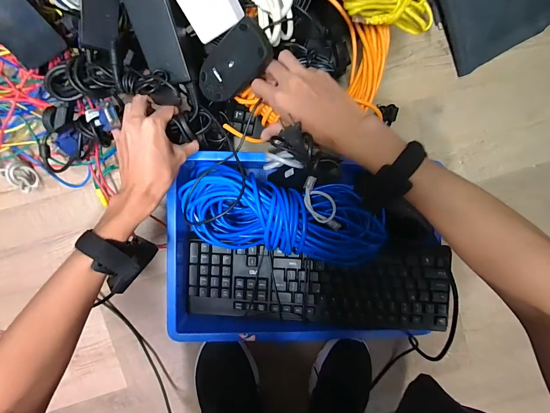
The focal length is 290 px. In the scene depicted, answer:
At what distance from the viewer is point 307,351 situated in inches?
22.05

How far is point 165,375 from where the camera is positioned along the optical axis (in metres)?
0.53

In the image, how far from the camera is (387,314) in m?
0.47

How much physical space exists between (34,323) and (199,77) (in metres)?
0.32

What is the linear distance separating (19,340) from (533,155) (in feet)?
2.74

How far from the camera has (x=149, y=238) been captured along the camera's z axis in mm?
506

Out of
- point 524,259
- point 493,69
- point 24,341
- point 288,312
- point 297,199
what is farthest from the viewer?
point 493,69

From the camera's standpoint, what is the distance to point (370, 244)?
0.44m

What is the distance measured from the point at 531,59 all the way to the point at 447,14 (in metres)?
0.20

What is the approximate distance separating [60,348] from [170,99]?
29.1 cm

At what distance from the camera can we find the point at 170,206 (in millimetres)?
434

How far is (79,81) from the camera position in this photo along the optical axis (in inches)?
14.65

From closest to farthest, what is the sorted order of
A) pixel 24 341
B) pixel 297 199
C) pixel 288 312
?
1. pixel 24 341
2. pixel 297 199
3. pixel 288 312

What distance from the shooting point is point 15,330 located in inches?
10.67

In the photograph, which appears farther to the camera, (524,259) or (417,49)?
(417,49)

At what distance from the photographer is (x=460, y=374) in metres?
0.57

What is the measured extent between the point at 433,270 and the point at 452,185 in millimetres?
222

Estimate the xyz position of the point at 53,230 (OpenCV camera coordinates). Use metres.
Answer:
(-0.376, 0.041, 0.494)

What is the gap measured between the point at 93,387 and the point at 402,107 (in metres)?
0.74

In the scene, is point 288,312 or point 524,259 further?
point 288,312

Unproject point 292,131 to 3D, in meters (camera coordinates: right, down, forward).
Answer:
(0.020, -0.088, 0.340)

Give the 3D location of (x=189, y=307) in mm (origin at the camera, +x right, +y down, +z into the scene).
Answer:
(-147, 174, 500)

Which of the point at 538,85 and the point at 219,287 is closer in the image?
the point at 219,287
